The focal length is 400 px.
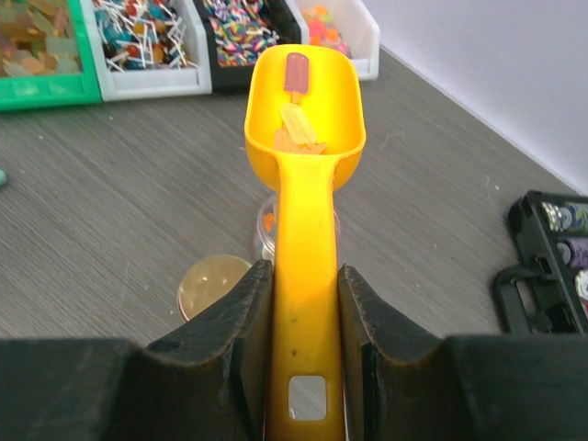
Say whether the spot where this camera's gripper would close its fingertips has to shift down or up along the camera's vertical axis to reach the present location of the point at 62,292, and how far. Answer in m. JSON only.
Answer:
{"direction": "down", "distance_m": 0.044}

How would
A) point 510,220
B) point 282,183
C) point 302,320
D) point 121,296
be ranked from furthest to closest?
point 510,220 → point 121,296 → point 282,183 → point 302,320

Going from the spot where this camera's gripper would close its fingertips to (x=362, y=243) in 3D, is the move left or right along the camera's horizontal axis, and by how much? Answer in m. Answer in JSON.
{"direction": "right", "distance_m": 0.075}

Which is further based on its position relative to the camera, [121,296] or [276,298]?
[121,296]

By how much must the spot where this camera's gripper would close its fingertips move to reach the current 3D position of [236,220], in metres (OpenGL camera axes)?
(-0.066, 0.019, -0.288)

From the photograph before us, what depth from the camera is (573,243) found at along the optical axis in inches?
17.61

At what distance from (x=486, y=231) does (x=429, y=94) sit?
247 millimetres

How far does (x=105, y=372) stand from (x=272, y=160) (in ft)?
0.473

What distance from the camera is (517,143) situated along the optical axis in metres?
0.621

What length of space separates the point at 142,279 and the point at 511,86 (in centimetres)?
58.3

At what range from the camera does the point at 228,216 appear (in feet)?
1.433

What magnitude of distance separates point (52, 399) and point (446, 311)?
0.461m

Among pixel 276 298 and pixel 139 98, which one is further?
pixel 139 98

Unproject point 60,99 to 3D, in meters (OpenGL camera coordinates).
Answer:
(-0.242, 0.126, -0.424)

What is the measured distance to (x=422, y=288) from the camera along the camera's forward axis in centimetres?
44.8

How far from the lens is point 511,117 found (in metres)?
0.619

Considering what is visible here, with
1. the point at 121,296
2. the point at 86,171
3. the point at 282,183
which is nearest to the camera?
the point at 282,183

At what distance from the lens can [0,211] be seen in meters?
0.384

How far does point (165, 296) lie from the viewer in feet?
1.248

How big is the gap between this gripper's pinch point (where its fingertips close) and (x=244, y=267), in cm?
25.8

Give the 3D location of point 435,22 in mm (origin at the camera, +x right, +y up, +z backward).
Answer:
(219, 307, -606)

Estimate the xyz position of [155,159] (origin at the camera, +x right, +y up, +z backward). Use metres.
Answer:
(-0.153, 0.068, -0.451)

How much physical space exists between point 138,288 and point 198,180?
13.6 centimetres

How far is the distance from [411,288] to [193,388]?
42.7cm

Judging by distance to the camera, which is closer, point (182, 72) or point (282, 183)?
point (282, 183)

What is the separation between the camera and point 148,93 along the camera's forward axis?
1.497ft

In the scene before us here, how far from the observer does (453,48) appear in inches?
24.14
